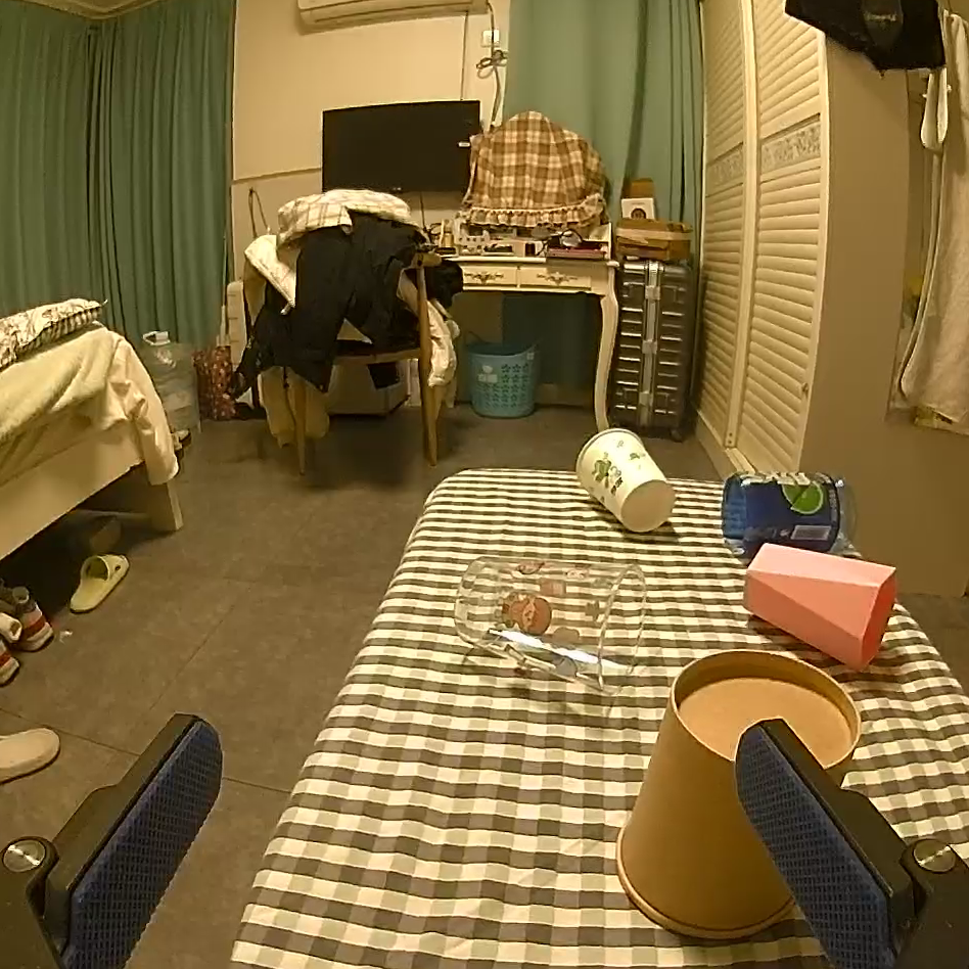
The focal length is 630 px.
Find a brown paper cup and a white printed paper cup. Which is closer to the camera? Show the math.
Brown paper cup: at (716, 815), depth ≈ 18.5 cm
White printed paper cup: at (624, 479), depth ≈ 52.3 cm
Depths: 18.5 < 52.3
Answer: brown paper cup
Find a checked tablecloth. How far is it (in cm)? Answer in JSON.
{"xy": [480, 845], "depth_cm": 25.0}
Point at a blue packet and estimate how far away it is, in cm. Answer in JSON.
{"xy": [787, 508], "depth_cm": 46.7}
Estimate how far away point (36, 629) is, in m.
1.139
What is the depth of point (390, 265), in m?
1.573
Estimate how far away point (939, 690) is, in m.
0.317
